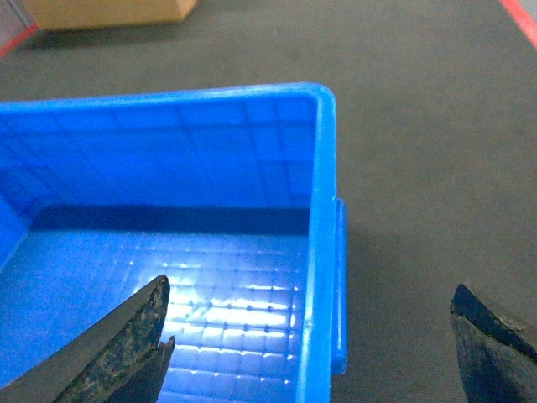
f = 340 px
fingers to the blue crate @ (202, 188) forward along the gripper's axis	27.3 centimeters
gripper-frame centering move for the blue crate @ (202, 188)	left by 9.8 centimeters, down by 10.7 centimeters
